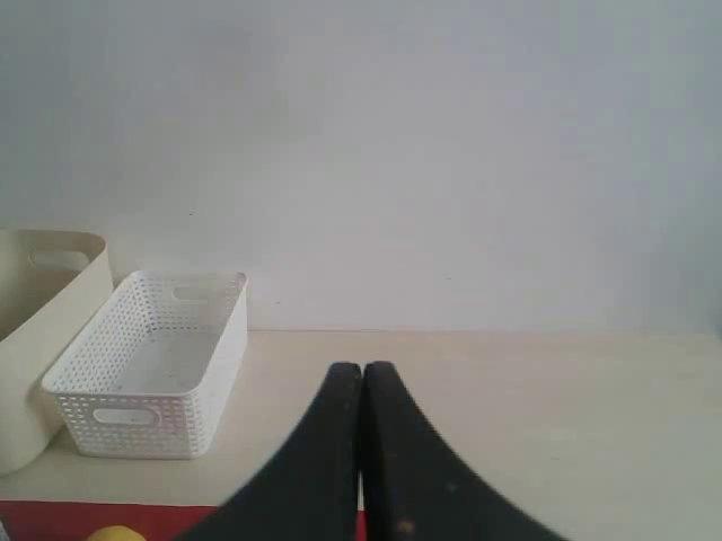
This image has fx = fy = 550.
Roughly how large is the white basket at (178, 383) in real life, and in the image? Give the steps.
Real size ~ 17.5 cm
Edge pixels: (57, 363), (238, 366)
Apparent size = sqrt((238 - 57)**2 + (366 - 363)**2) = 181 px
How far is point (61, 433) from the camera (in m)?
0.56
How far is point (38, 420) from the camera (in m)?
0.53
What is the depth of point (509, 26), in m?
0.53
